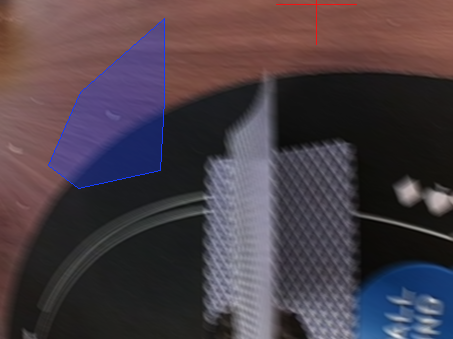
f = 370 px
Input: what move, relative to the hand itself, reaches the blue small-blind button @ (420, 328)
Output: It needs 52 millimetres right, 10 millimetres down and 2 millimetres forward.
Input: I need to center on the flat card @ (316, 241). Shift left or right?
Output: Confirmed: right.
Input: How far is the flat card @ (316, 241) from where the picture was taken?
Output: Looks like 124 millimetres.
